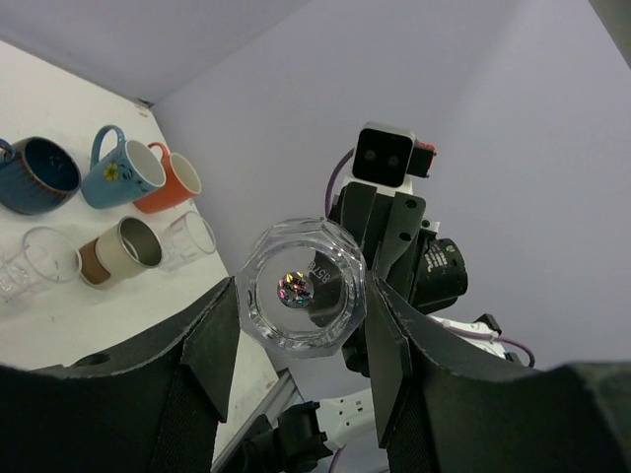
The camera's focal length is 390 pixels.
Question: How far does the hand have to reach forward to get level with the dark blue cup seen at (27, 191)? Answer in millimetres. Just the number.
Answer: 249

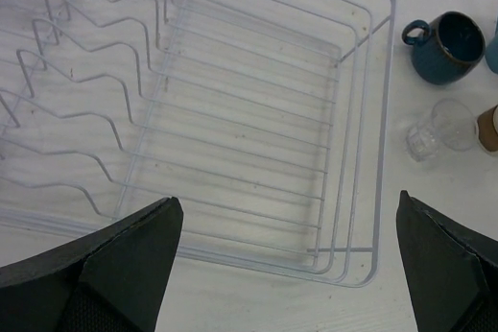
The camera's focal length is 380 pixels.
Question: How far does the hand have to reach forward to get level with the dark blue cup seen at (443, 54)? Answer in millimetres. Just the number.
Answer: 326

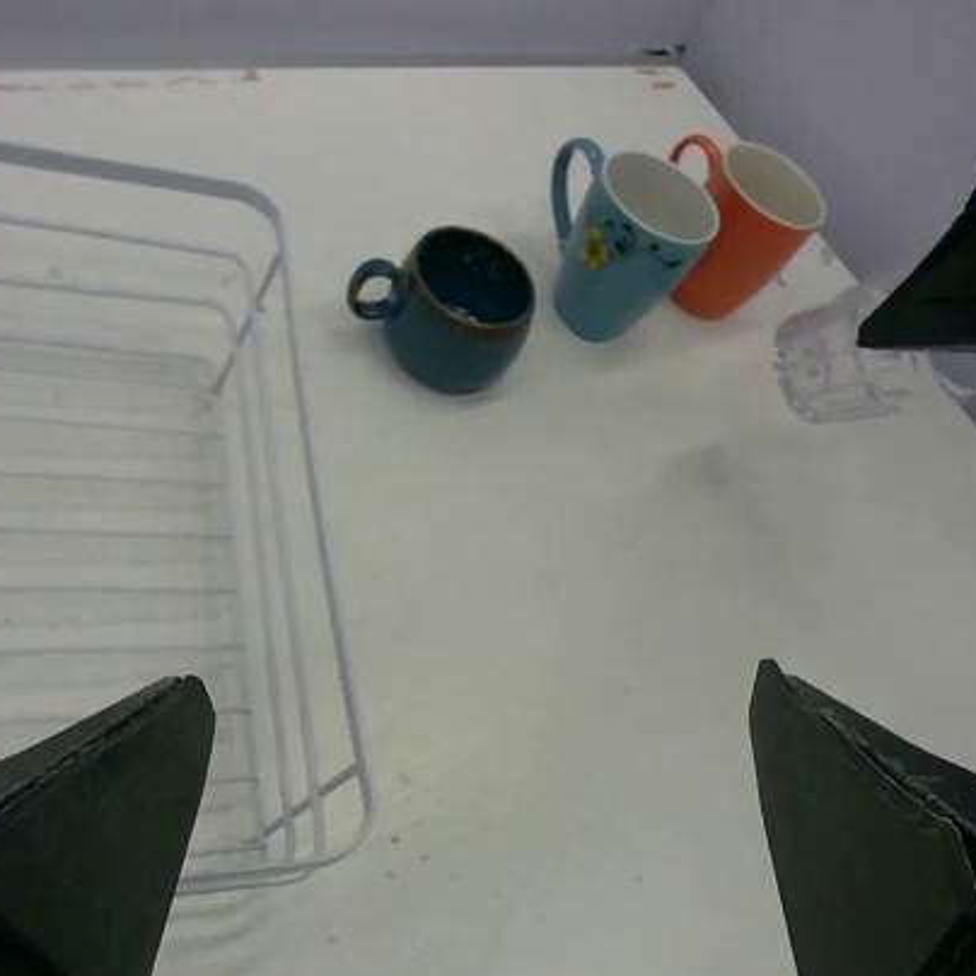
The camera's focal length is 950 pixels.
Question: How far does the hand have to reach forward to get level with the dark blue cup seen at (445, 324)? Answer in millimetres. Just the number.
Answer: 368

